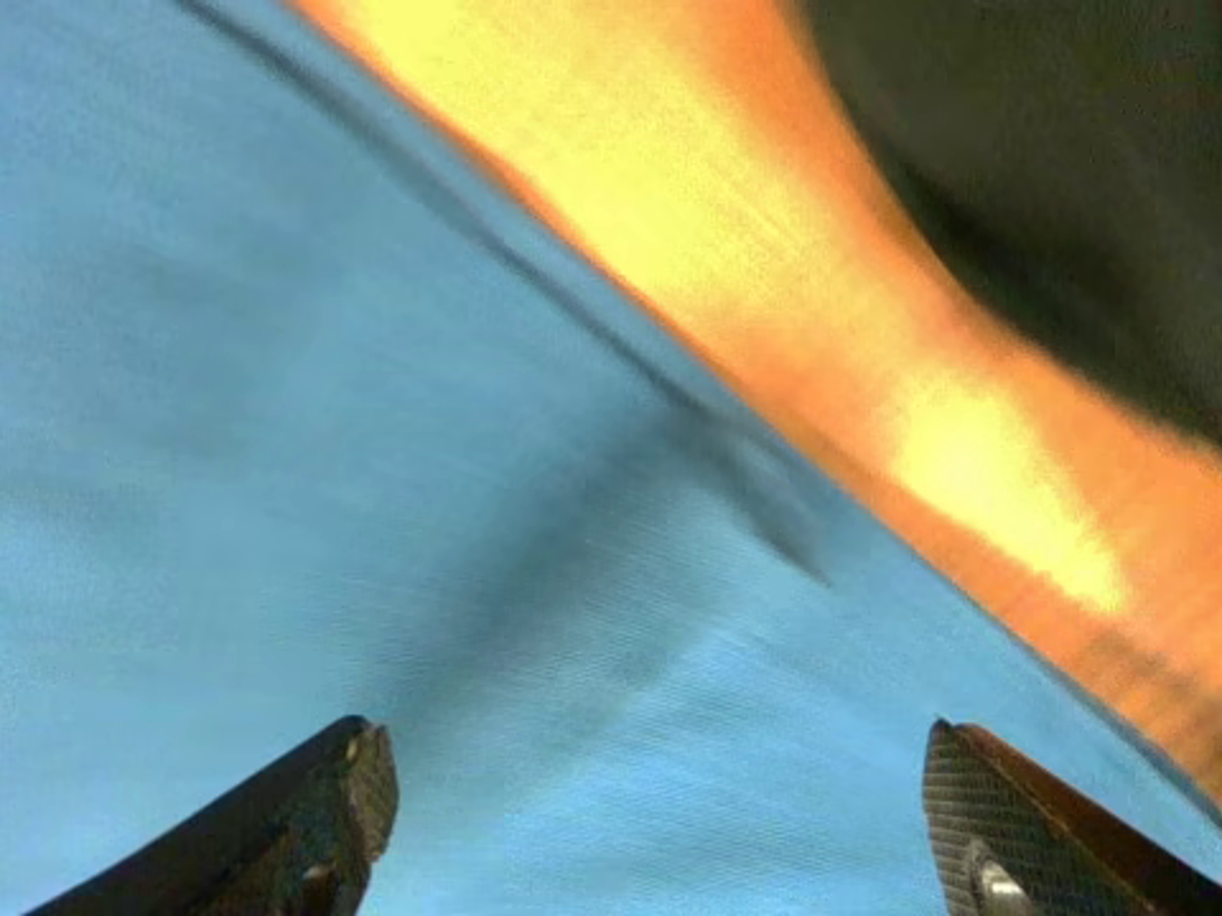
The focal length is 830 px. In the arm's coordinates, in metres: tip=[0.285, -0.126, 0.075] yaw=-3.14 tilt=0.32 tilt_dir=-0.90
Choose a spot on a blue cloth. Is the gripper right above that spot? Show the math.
Blue cloth: at (301, 469)
Spot straight below the gripper: (739, 550)
Offset right in the image ≈ -0.104 m
Offset up in the image ≈ 0.013 m
Image right, in the arm's axes = (cos(yaw), sin(yaw)) = (cos(-3.14), sin(-3.14)) = (-1.000, -0.002)
Image up, in the arm's axes = (-sin(yaw), cos(yaw)) = (0.002, -1.000)
Move = offset right × image right + offset up × image up = -0.104 × (-1.000, -0.002) + 0.013 × (0.002, -1.000) = (0.104, -0.013) m
Goal = tip + move = (0.285, -0.126) + (0.104, -0.013) = (0.389, -0.139) m
Length of the move = √(0.104² + (-0.013)²) = 0.105 m
Lined up (within 0.02 m)? 0.105 ≥ 0.02, so no
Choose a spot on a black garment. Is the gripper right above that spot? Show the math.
Black garment: at (1185, 169)
Spot straight below the gripper: (739, 550)
Offset right in the image ≈ 0.076 m
Offset up in the image ≈ 0.075 m
Image right, in the arm's axes = (cos(yaw), sin(yaw)) = (cos(-3.14), sin(-3.14)) = (-1.000, -0.002)
Image up, in the arm's axes = (-sin(yaw), cos(yaw)) = (0.002, -1.000)
Move = offset right × image right + offset up × image up = 0.076 × (-1.000, -0.002) + 0.075 × (0.002, -1.000) = (-0.076, -0.075) m
Goal = tip + move = (0.285, -0.126) + (-0.076, -0.075) = (0.209, -0.201) m
Length of the move = √((-0.076)² + (-0.075)²) = 0.107 m
Lined up (within 0.02 m)? 0.107 ≥ 0.02, so no
